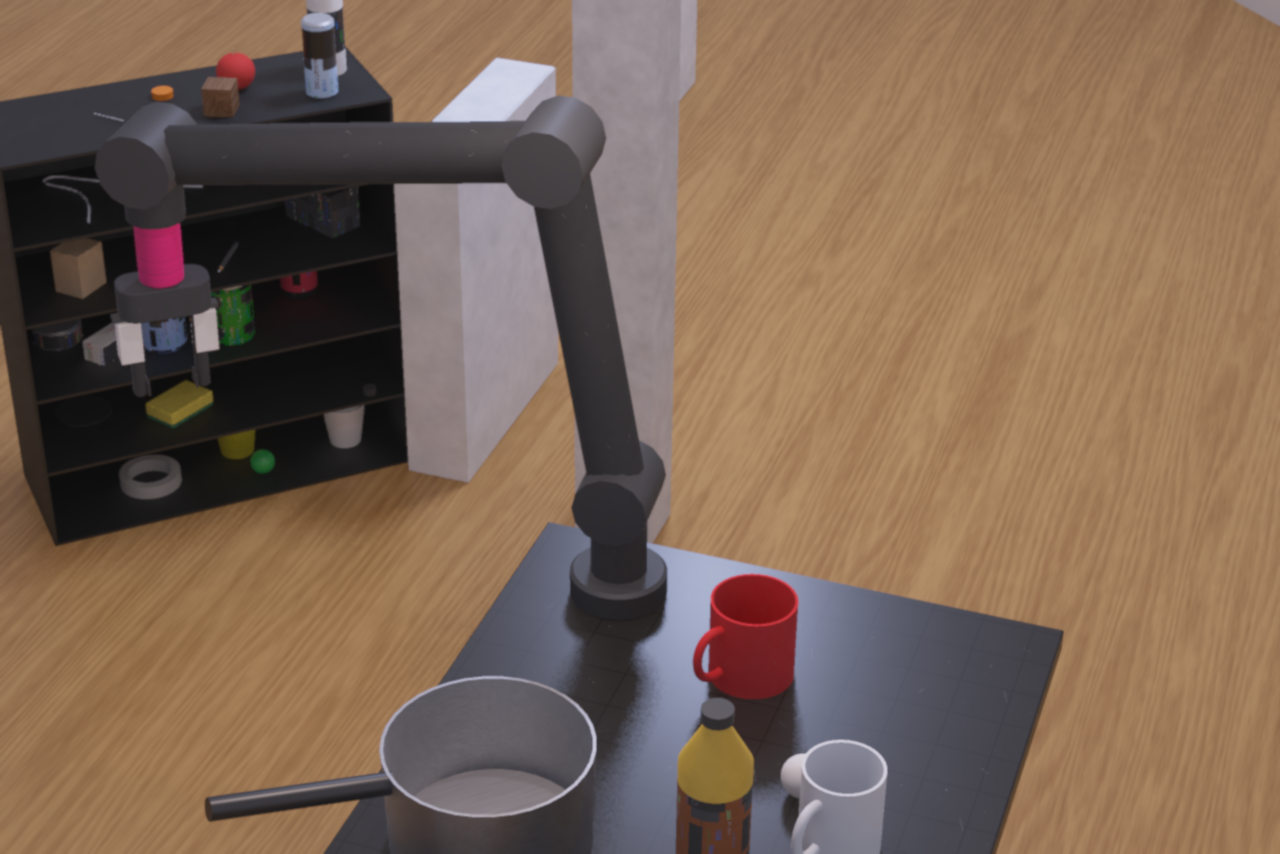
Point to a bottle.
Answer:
(714, 786)

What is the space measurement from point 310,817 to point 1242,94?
3.28 m

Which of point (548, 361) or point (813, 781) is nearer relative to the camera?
point (813, 781)

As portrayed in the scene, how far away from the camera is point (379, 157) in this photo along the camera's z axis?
228.6cm

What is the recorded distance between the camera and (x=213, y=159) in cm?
233.6

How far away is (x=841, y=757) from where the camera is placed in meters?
2.19

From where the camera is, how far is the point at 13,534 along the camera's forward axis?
4.03 meters

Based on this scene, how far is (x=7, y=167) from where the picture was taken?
11.875ft

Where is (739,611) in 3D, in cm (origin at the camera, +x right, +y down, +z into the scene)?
(10.4, 19.3, 242.7)

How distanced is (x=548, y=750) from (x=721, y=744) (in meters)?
0.25

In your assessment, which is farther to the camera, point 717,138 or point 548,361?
point 717,138

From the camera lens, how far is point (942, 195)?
16.982 feet

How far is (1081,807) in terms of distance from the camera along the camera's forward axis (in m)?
3.46

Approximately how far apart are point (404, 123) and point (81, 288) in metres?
1.69

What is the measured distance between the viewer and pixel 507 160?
7.333ft

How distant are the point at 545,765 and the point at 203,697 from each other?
4.994ft

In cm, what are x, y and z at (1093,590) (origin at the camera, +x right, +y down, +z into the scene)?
(76.8, 27.7, 392.2)

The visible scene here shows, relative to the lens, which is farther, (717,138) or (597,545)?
(717,138)
